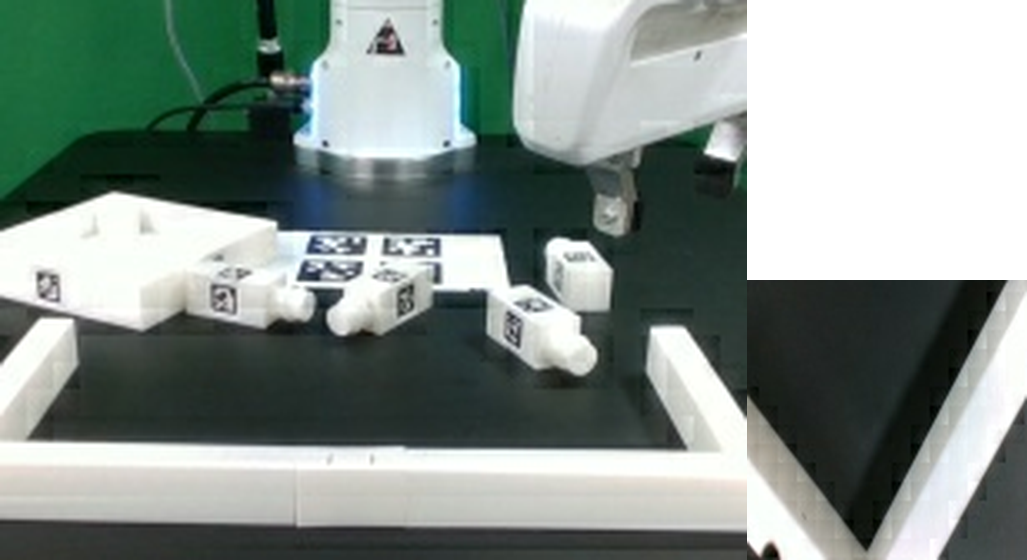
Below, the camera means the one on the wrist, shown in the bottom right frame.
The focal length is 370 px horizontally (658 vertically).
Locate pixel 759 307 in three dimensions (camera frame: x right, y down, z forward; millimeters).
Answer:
(-65, -33, 198)

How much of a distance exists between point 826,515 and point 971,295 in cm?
10.3

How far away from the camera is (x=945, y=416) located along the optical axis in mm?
196

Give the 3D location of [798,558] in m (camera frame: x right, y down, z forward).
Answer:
(-0.044, 0.039, 0.194)

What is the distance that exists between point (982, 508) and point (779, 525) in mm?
112

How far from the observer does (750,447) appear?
0.622ft

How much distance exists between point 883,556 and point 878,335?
65 mm

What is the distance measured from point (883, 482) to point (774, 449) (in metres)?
0.059

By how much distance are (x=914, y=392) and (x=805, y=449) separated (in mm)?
63

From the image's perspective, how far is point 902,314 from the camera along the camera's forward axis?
0.646ft

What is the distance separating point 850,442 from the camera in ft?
0.689

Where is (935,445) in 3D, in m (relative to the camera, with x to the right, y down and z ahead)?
(0.025, 0.007, 0.193)

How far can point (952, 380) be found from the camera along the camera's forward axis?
20.2cm

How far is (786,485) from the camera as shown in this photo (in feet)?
0.643

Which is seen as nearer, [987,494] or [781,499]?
[781,499]

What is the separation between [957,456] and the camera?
0.599 ft

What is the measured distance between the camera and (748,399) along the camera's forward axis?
20.3 centimetres

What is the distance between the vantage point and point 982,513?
21.8 centimetres

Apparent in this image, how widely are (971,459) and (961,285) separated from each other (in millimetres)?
52
